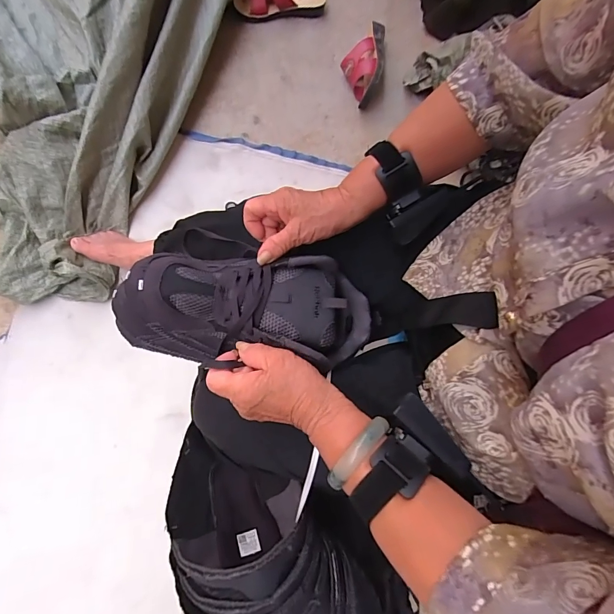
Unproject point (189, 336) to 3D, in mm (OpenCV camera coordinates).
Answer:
(-132, 31, 398)

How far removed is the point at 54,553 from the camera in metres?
0.661

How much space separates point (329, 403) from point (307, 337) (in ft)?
0.287

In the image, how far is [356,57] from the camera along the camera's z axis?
86.0 cm

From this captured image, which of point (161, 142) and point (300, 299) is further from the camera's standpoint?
point (161, 142)

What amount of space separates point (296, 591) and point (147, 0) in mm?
1005

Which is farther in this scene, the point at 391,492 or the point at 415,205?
the point at 415,205

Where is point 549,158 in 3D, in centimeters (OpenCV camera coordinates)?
(15.6, -9.7, 24.4)

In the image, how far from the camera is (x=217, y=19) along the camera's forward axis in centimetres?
81.1

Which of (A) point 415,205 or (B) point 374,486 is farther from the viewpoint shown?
(A) point 415,205

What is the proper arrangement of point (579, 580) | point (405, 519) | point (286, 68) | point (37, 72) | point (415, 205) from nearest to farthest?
point (579, 580)
point (405, 519)
point (415, 205)
point (37, 72)
point (286, 68)

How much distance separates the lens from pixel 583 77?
0.878 ft

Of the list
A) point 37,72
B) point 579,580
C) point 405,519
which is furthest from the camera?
point 37,72

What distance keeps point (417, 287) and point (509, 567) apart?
0.774ft

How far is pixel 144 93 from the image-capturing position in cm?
70.5

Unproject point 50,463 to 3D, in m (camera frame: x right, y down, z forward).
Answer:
(-0.486, 0.295, 0.672)

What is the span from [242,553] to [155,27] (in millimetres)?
974

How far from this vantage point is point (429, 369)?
1.146ft

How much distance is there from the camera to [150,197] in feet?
2.532

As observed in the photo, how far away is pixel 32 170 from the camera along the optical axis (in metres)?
0.660

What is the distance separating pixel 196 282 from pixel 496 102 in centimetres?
31.5

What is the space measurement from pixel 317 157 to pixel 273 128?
0.130 metres

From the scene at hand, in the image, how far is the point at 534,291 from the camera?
232mm
